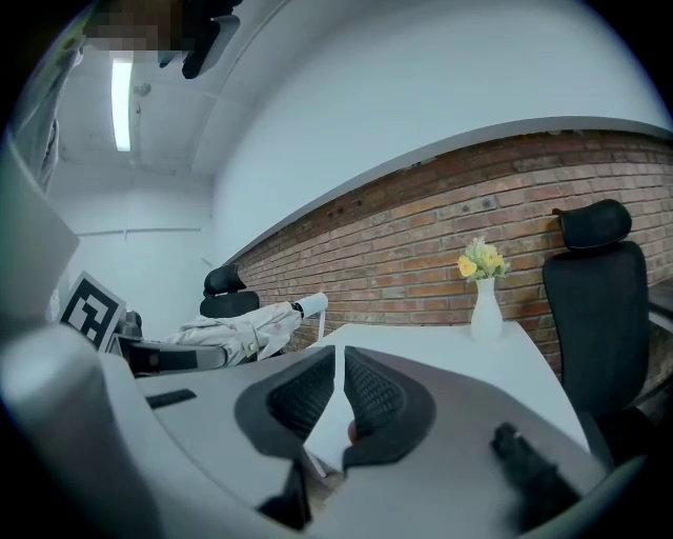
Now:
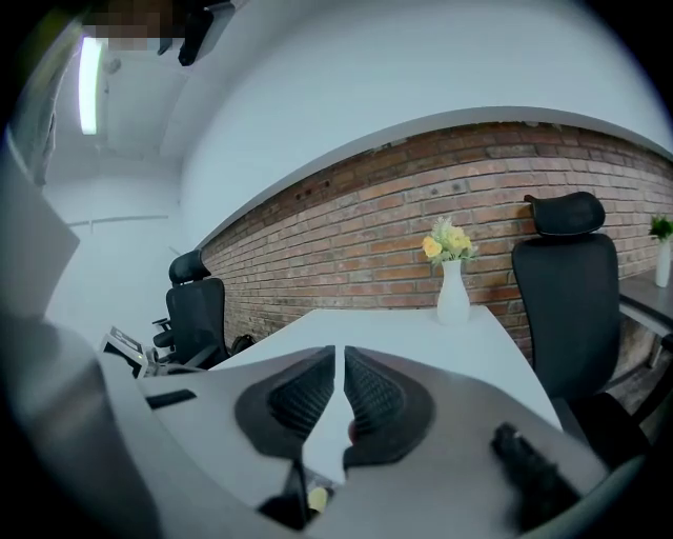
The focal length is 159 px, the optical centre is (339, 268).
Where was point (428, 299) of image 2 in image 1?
[461, 316]
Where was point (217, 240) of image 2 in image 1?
[249, 254]
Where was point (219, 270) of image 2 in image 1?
[250, 281]
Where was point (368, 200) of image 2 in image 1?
[400, 218]
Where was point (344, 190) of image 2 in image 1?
[376, 208]
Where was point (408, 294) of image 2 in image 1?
[441, 310]
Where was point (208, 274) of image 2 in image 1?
[244, 287]
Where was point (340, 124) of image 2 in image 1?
[370, 146]
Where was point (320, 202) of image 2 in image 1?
[352, 220]
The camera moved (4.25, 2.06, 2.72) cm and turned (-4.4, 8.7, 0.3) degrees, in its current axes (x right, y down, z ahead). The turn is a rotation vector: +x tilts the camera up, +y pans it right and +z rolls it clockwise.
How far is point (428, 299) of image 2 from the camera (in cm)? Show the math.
Match in image 1: (461, 316)
Lens distortion: too large to triangulate
Estimated depth ≈ 59.5 cm
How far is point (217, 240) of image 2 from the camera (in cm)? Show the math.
Match in image 1: (249, 254)
Lens distortion: too large to triangulate
Estimated depth ≈ 144.3 cm
